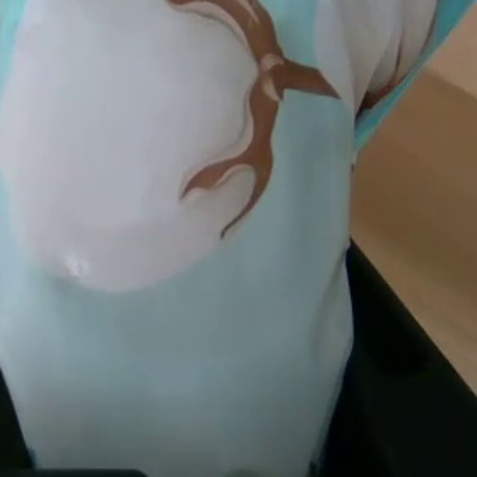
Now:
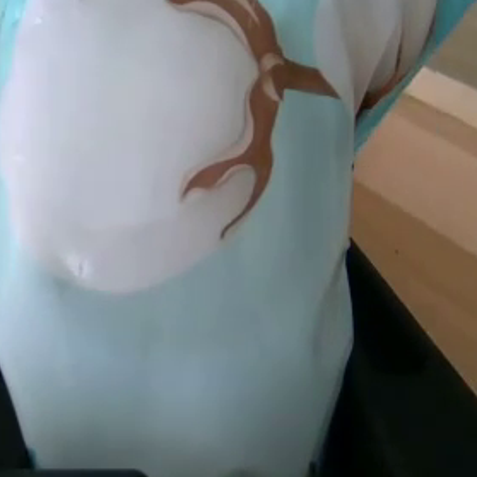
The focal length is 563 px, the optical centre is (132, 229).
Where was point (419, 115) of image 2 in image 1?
out of view
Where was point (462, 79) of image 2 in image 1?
out of view
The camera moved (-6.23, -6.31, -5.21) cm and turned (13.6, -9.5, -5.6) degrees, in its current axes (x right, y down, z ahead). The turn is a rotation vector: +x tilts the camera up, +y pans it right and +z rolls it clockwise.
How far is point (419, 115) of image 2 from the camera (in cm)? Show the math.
Same point in image 1: out of view, so can't triangulate
Depth by eye ≈ 42.2 cm
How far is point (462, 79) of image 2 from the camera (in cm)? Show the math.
Same point in image 1: out of view, so can't triangulate
Depth by eye ≈ 27.2 cm
